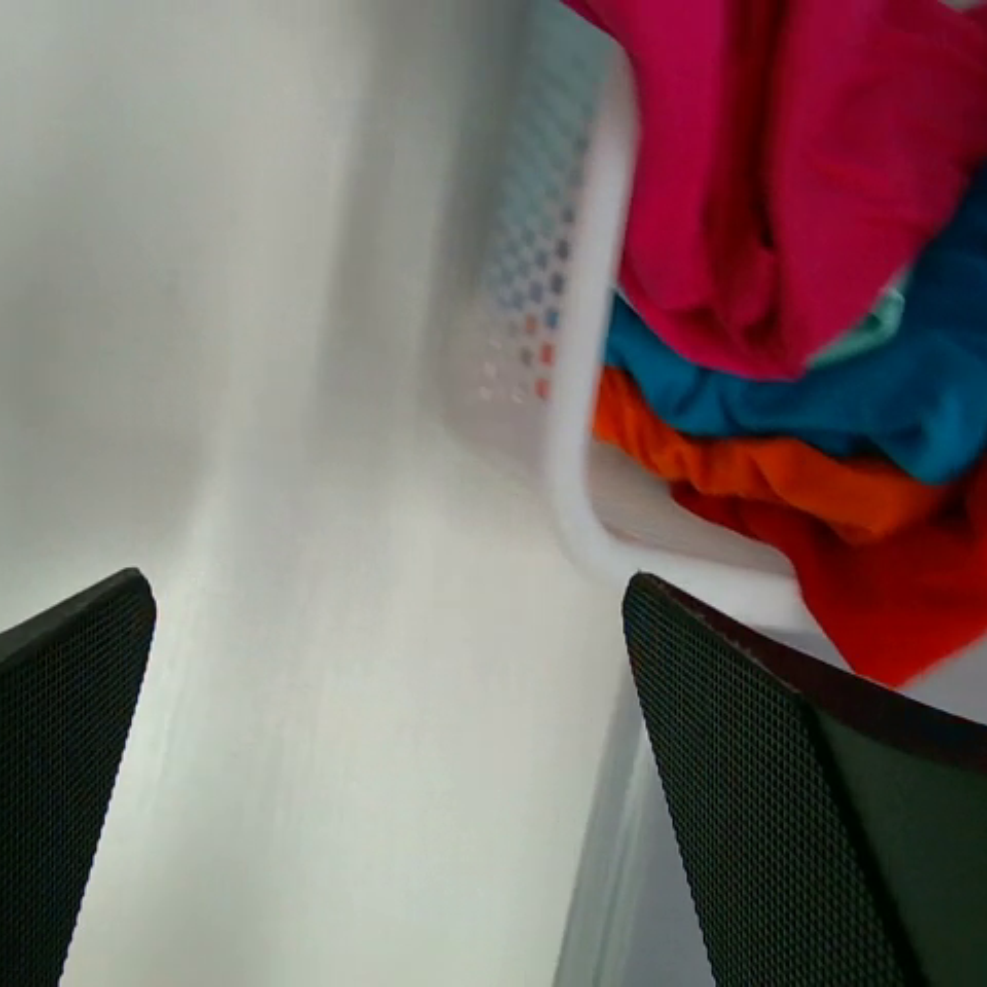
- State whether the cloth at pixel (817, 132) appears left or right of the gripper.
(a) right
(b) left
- (a) right
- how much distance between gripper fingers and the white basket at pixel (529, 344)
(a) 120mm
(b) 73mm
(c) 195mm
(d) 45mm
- (a) 120mm
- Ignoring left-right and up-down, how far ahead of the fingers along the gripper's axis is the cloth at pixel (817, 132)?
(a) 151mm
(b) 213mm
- (a) 151mm
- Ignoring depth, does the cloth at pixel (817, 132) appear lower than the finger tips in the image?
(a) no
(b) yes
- (a) no
